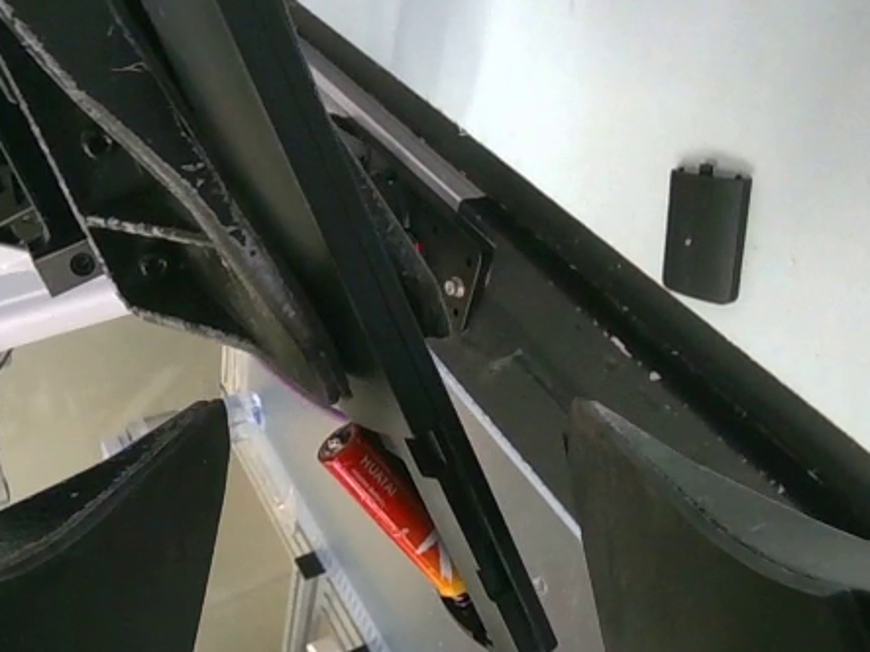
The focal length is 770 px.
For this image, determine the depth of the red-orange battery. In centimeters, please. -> 14.9 centimeters.
